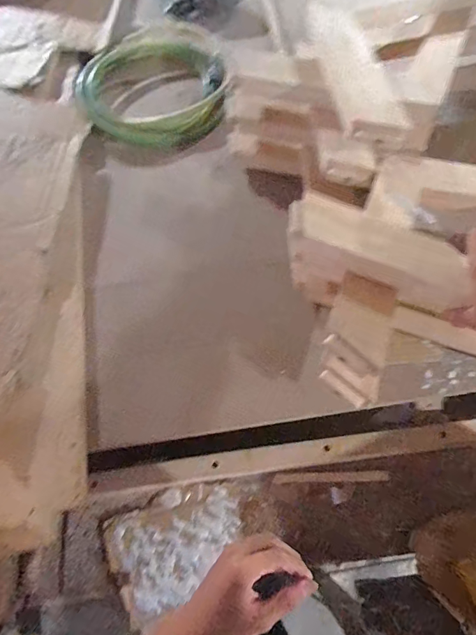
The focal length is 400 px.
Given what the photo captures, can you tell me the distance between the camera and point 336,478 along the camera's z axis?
588 millimetres

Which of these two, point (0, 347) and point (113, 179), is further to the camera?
point (113, 179)

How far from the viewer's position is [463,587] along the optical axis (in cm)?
51.6

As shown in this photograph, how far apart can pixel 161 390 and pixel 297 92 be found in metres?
0.463

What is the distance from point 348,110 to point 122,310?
15.83 inches

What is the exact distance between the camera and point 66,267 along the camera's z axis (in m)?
0.575

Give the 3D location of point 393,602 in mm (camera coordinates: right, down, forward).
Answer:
(201, 368, 519)

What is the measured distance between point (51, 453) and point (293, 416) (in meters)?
0.300

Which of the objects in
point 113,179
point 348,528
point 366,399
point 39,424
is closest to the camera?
point 366,399

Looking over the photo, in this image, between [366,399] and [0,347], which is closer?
[366,399]

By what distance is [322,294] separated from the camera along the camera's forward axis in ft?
1.754

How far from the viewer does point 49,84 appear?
780 mm

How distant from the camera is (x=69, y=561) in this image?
0.580 meters

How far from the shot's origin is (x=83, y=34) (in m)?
0.834

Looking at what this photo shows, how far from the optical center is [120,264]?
62.5cm

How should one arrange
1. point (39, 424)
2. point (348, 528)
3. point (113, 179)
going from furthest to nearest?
point (113, 179) > point (348, 528) > point (39, 424)

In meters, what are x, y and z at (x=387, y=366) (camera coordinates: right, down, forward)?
(0.198, 0.065, 0.531)

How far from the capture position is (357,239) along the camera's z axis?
0.445m

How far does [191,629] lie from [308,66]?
0.692 metres

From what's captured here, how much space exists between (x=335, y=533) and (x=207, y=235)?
1.649 feet

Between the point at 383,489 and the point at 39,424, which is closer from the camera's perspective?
the point at 39,424

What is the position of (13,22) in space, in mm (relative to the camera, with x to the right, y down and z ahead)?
(-454, -595, 810)

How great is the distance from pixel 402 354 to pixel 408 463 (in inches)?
6.47
